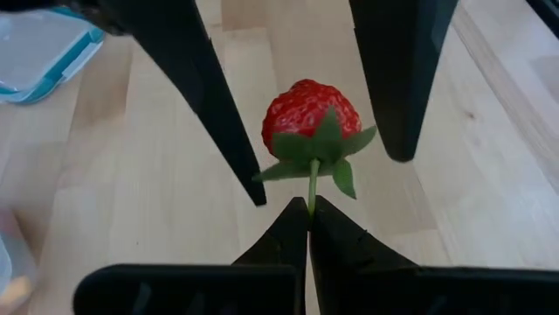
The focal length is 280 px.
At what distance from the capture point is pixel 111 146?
0.783ft

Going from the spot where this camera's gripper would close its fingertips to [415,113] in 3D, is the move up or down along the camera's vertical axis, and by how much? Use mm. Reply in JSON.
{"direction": "up", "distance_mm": 35}

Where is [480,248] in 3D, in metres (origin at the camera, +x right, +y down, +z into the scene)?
(0.136, 0.060, 0.192)

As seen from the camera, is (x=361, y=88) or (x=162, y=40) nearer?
(x=162, y=40)

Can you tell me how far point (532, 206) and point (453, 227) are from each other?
0.062 metres

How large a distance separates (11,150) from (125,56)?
0.425ft

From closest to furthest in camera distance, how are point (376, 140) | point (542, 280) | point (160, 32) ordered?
1. point (542, 280)
2. point (160, 32)
3. point (376, 140)

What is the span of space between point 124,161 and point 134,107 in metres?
0.056

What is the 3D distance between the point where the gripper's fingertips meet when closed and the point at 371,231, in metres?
0.109

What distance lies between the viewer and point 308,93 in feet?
0.299

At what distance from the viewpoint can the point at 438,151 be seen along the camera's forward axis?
0.743 ft

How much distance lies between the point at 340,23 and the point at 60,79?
28.4 cm

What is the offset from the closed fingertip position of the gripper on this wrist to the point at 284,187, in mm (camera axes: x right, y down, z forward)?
(-8, 2, 108)

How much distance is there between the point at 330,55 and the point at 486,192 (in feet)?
0.585

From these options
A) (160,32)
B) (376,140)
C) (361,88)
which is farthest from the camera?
(361,88)

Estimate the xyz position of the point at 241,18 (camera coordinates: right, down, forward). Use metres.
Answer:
(-0.044, -0.154, 0.306)

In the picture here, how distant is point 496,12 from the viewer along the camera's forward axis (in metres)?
0.298

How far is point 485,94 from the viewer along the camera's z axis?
25.1 cm

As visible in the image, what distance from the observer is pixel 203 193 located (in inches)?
8.55

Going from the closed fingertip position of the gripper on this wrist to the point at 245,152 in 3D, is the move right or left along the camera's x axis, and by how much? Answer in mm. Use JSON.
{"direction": "left", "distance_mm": 21}

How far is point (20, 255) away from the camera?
0.586 feet

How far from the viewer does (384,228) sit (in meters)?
0.201

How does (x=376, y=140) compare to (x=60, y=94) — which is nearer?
(x=376, y=140)

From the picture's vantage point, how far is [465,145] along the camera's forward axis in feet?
0.749

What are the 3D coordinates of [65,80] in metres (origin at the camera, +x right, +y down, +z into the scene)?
(-0.211, -0.078, 0.272)

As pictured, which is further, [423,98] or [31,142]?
[31,142]

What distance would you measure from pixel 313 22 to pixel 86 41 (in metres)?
0.235
